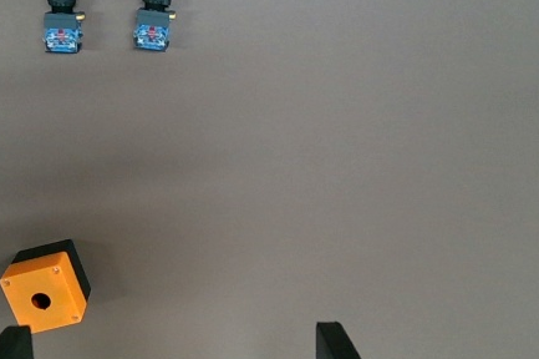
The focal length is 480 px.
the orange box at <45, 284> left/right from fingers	17 centimetres to the left
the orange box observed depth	54 centimetres
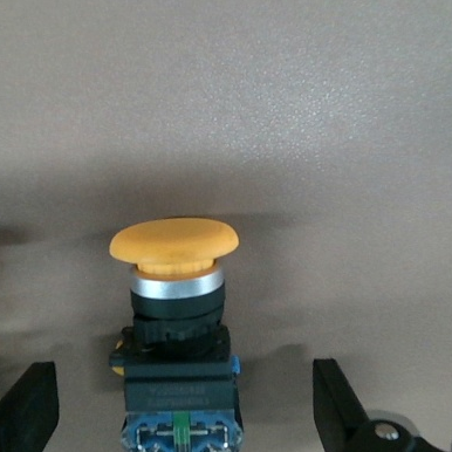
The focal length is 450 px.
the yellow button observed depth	14 centimetres
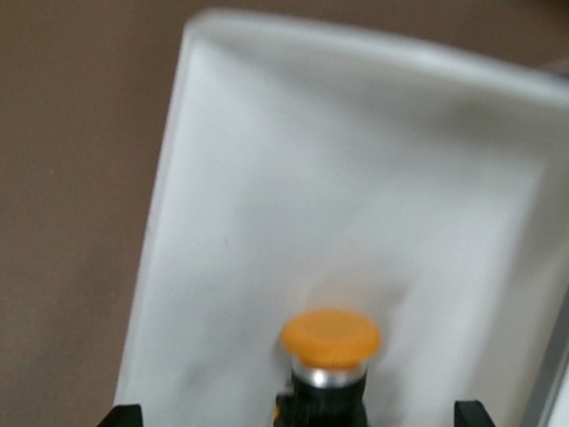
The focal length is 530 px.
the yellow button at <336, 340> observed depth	22 centimetres
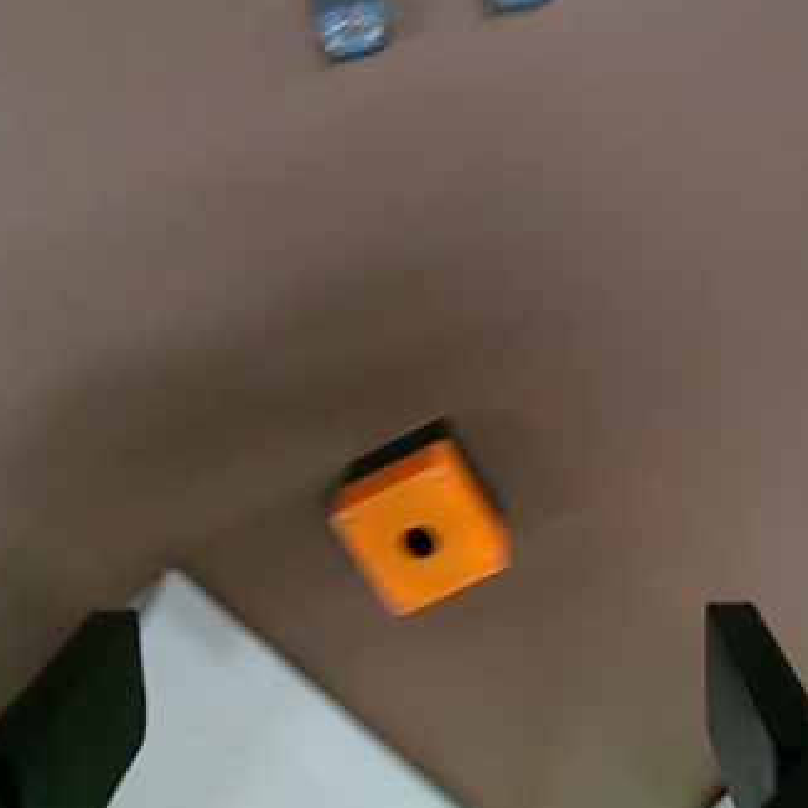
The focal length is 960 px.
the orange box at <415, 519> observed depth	55 centimetres
